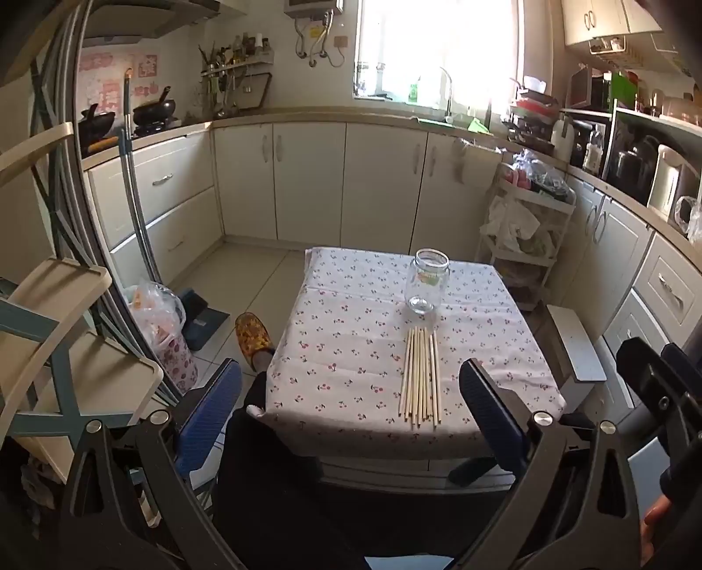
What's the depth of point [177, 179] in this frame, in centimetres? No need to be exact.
104 cm

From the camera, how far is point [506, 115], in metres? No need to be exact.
1.31 m

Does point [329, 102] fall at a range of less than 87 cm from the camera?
No

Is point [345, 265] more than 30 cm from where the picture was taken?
Yes

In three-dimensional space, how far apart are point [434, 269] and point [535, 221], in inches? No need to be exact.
29 in

